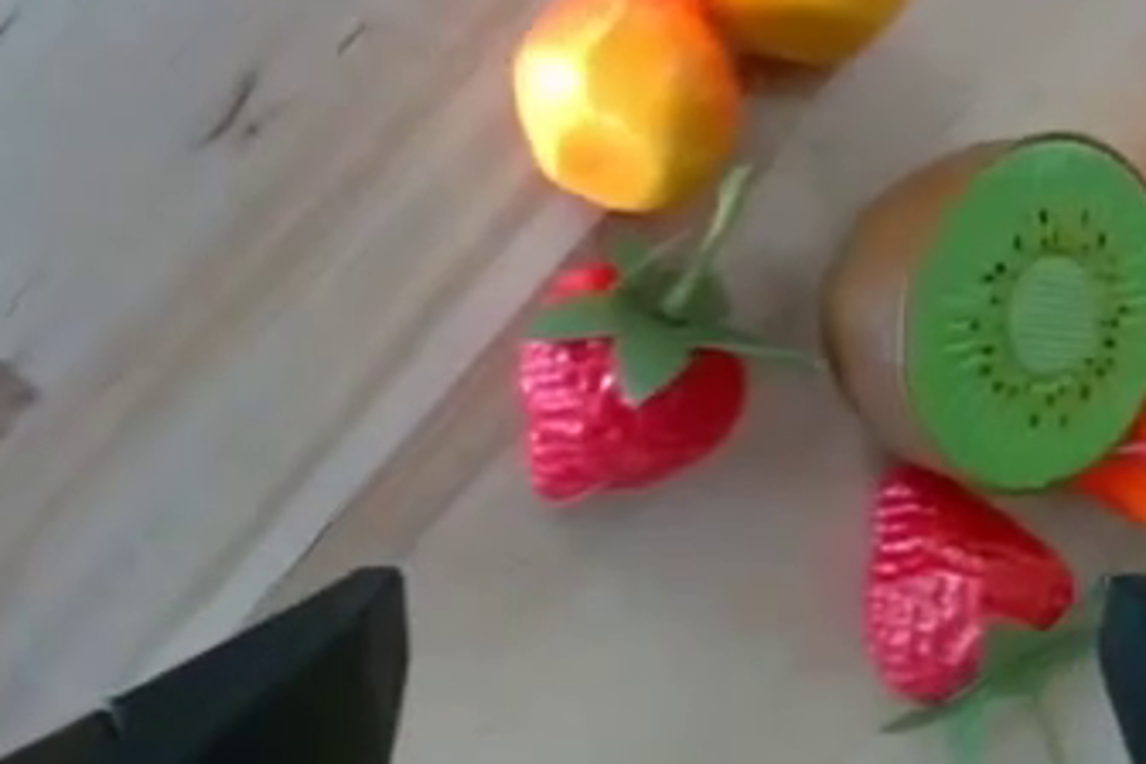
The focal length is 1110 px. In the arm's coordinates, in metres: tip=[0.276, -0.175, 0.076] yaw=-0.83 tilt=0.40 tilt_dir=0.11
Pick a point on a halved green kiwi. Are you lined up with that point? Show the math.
Halved green kiwi: pixel (1011, 315)
Spot straight below the gripper: (613, 547)
Offset right in the image ≈ 0.044 m
Offset up in the image ≈ 0.033 m
Image right, in the arm's axes = (cos(yaw), sin(yaw)) = (cos(-0.83), sin(-0.83)) = (0.675, -0.738)
Image up, in the arm's axes = (-sin(yaw), cos(yaw)) = (0.738, 0.675)
Move = offset right · image right + offset up · image up = 0.044 · (0.675, -0.738) + 0.033 · (0.738, 0.675) = (0.054, -0.010) m
Goal = tip + move = (0.276, -0.175) + (0.054, -0.010) = (0.330, -0.185) m
Length of the move = √(0.054² + (-0.010)²) = 0.055 m
Lined up (within 0.02 m)? 0.055 ≥ 0.02, so no
